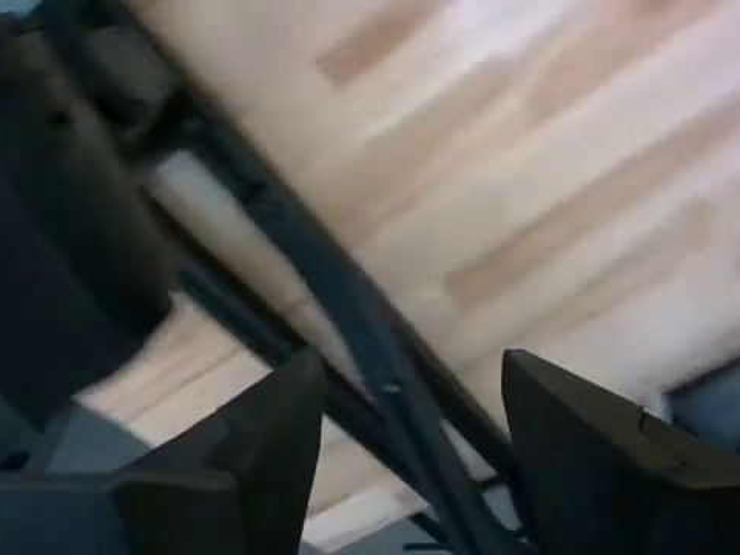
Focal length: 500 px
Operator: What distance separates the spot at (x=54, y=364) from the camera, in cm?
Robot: 9.3
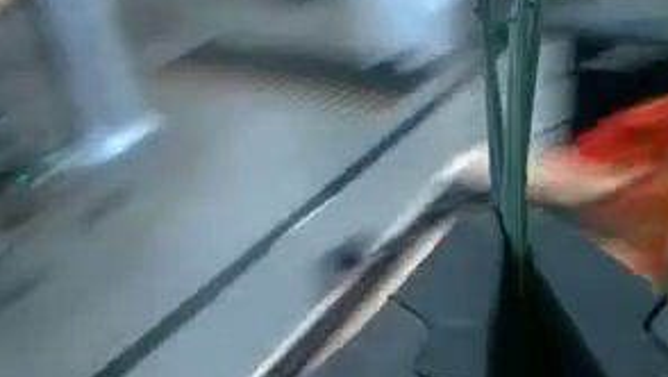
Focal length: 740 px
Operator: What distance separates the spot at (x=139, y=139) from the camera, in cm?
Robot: 319.9
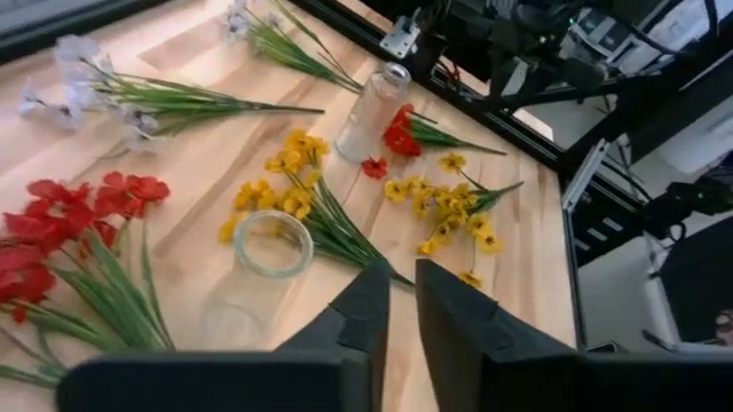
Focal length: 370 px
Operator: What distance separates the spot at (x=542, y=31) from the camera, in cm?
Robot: 44.7
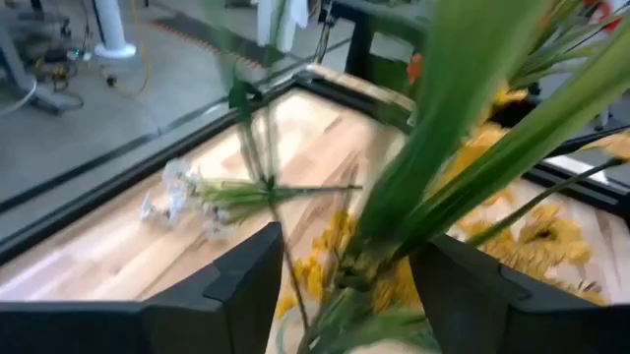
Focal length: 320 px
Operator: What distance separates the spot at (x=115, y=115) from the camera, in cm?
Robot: 195.5
